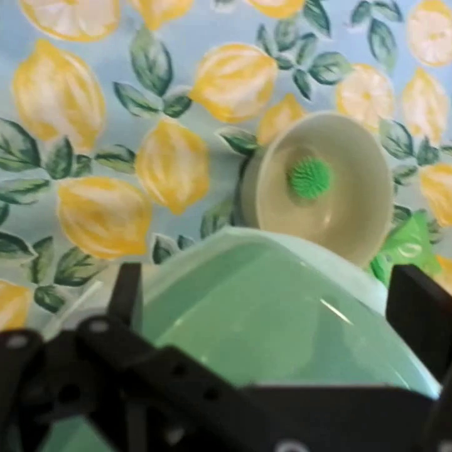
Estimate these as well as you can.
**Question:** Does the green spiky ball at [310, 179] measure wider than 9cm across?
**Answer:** no

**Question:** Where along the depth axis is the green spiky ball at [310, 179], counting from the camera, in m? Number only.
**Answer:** 0.433

